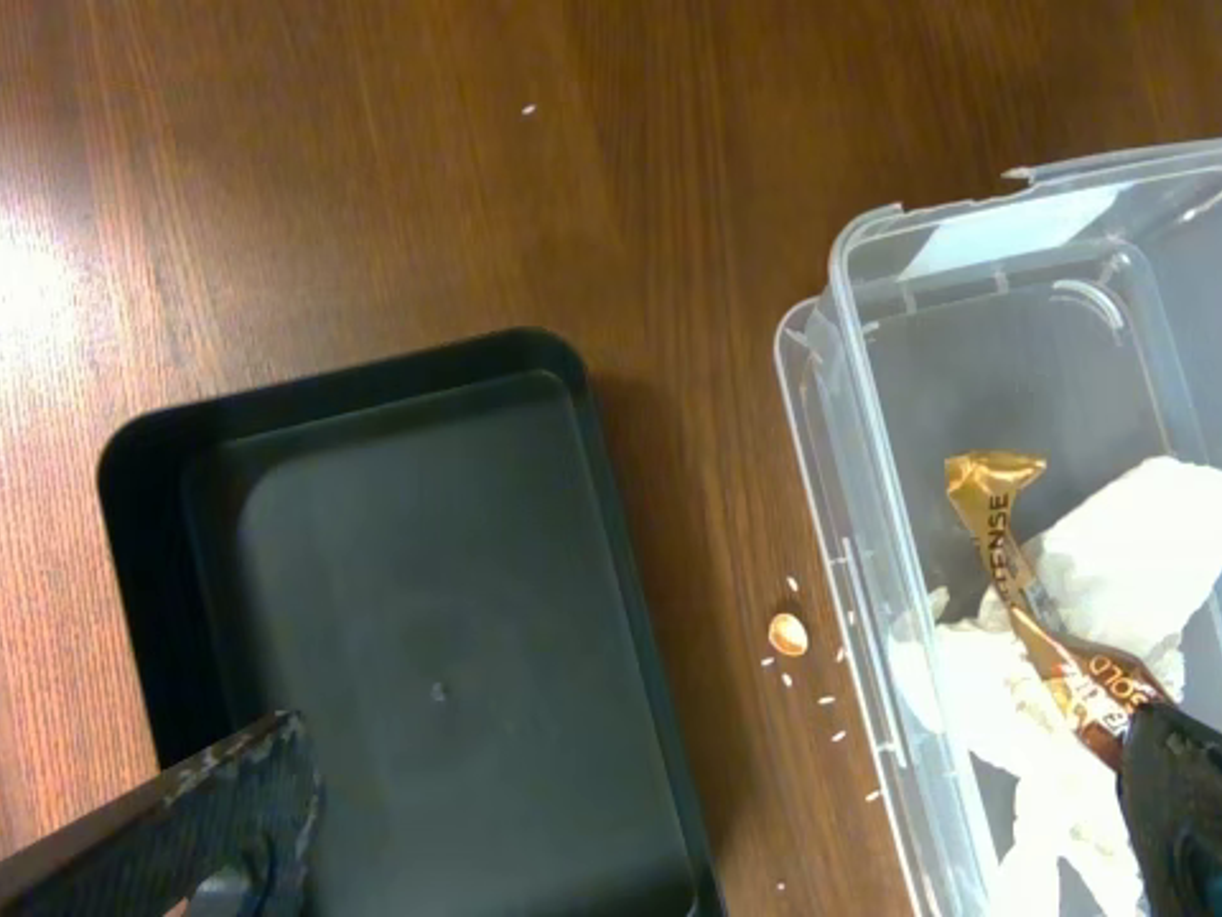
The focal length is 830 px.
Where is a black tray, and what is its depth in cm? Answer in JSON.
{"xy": [365, 520], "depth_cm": 35.2}
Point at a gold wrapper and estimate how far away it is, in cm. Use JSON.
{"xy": [1101, 683], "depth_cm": 33.5}
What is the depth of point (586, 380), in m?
0.34
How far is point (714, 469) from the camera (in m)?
0.38
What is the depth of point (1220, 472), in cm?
36.1
